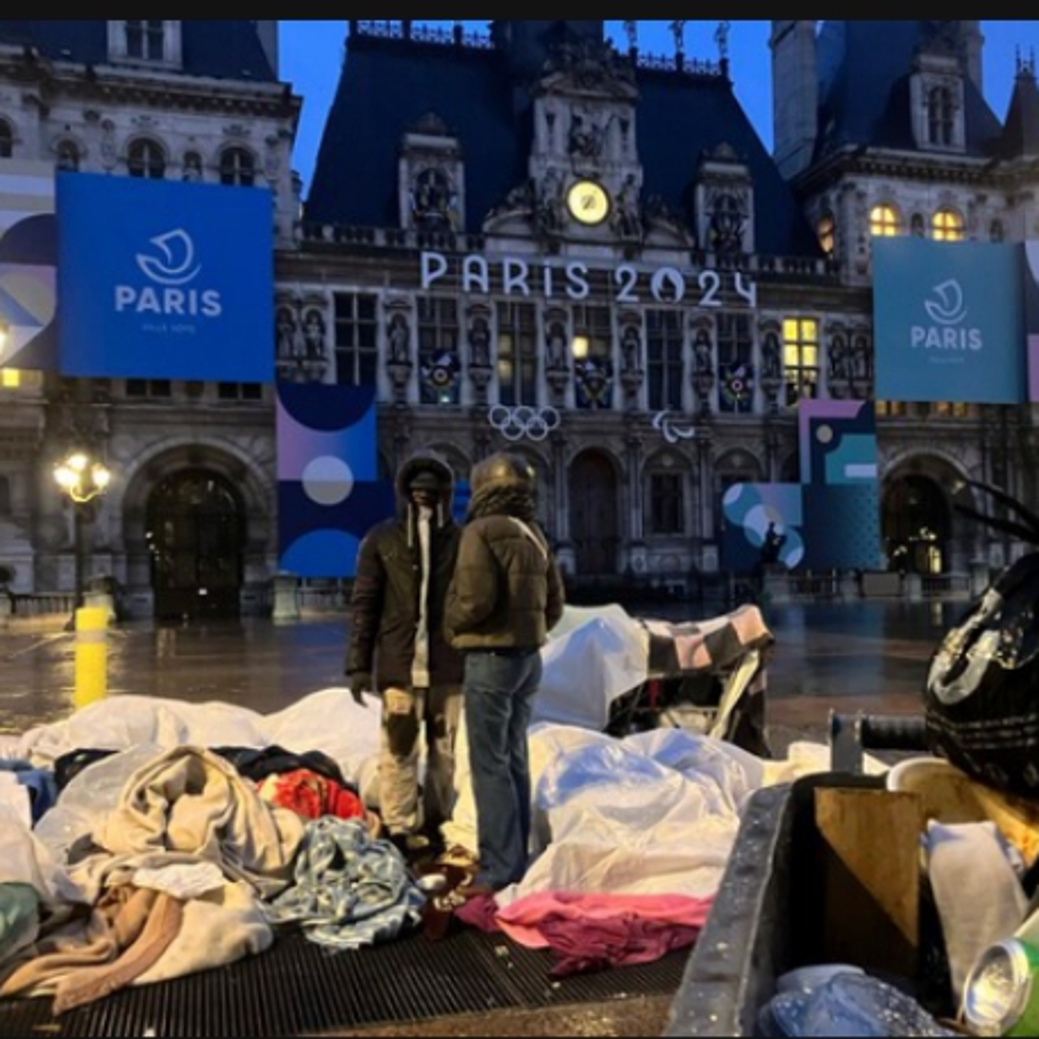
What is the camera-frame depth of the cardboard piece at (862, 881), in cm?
202.3
